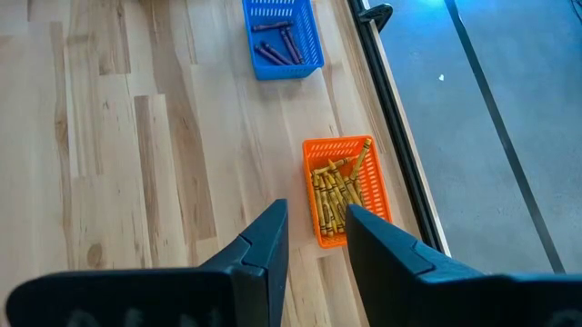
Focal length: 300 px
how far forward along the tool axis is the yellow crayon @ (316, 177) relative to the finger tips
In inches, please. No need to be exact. 13
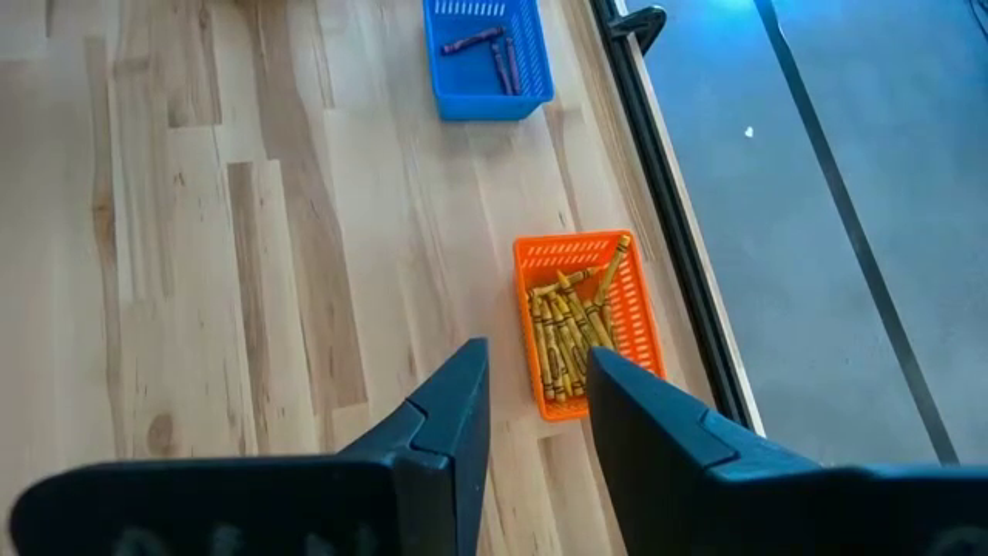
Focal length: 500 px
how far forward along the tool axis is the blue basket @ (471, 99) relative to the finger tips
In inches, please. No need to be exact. 16
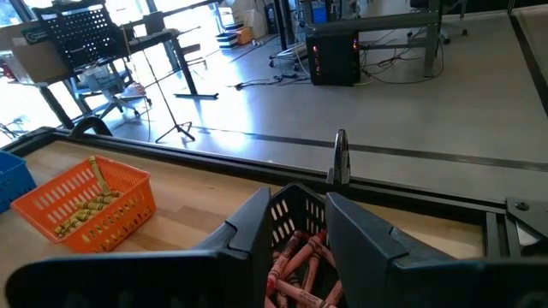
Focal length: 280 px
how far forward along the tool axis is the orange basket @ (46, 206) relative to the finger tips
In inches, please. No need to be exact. 9
